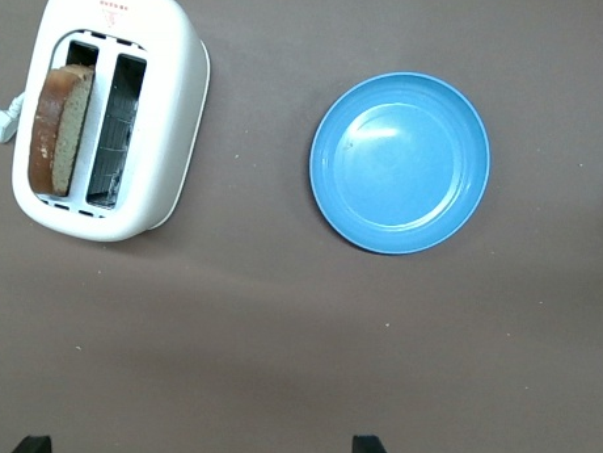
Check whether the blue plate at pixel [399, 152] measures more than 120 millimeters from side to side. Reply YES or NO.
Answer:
YES
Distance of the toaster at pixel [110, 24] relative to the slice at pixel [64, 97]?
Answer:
Somewhere around 81 millimeters.
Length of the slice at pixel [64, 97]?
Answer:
104 millimeters end to end.
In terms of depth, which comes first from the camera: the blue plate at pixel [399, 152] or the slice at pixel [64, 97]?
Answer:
The slice is closer to the camera.
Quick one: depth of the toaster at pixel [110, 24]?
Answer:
Roughly 411 millimeters from the viewpoint.
